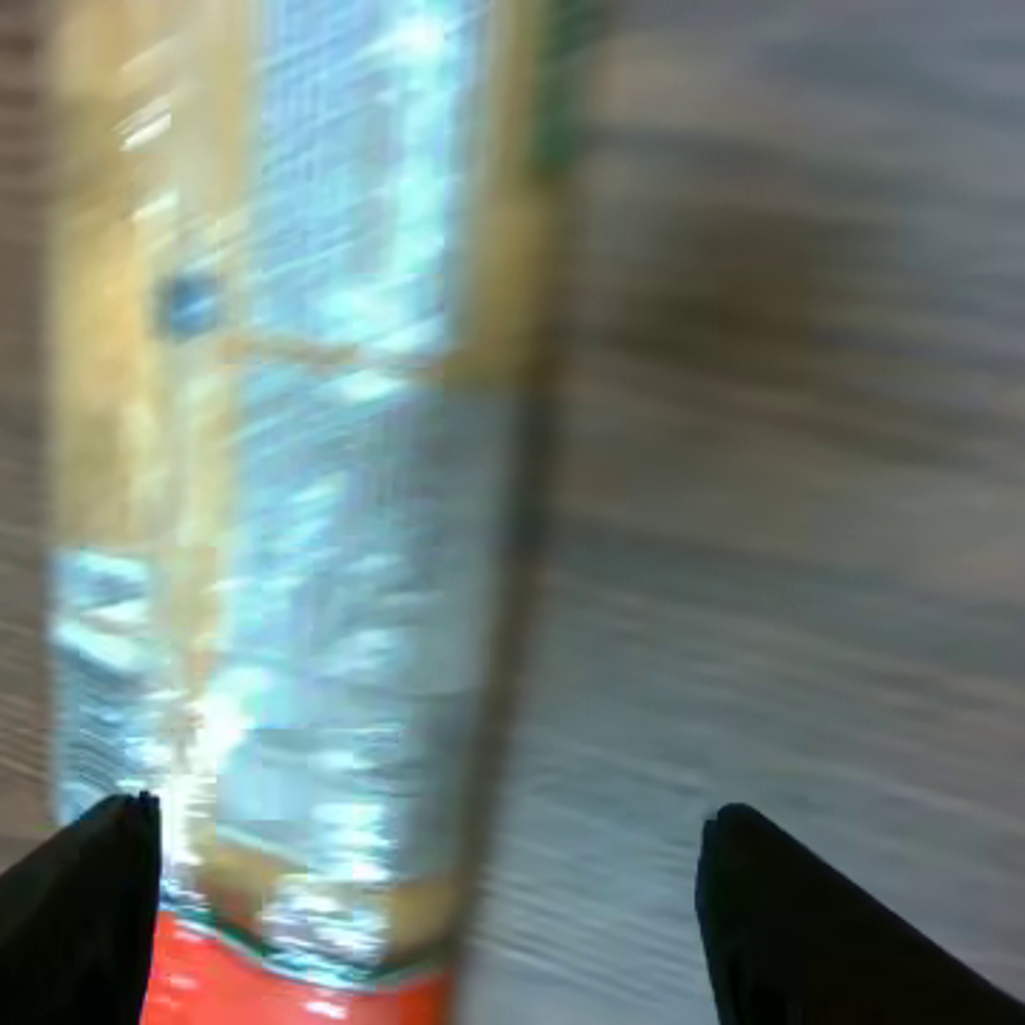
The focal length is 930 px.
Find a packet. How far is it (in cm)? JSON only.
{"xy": [291, 488], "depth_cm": 13.3}
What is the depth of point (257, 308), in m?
0.128
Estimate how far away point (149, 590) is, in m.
0.145
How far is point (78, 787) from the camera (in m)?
0.166
